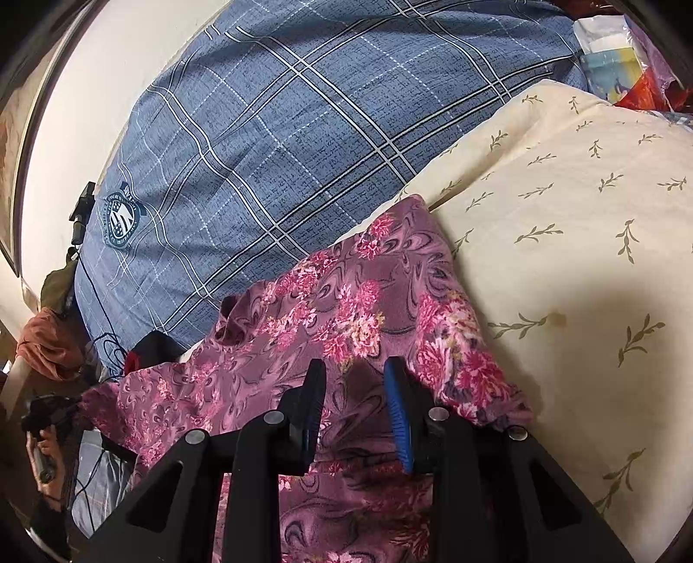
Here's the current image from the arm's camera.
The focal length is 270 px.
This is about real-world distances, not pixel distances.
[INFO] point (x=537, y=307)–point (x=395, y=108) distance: 0.22 m.
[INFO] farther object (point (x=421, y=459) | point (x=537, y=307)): Point (x=537, y=307).
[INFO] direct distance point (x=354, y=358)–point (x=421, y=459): 0.08 m.
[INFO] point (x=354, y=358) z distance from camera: 0.13 m.
